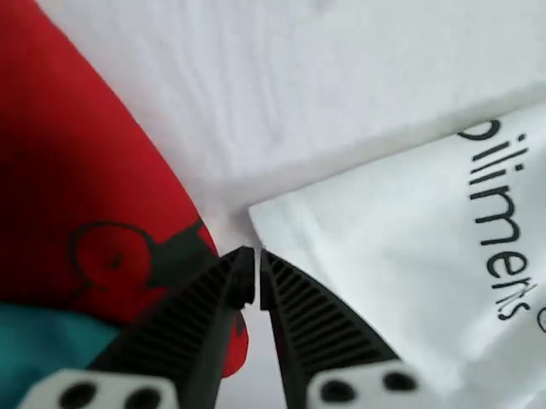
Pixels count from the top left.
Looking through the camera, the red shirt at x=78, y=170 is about one hundred eighteen millimetres away.
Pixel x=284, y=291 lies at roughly one hundred eight millimetres from the camera.
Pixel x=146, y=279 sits one hundred thirty-eight millimetres from the camera.
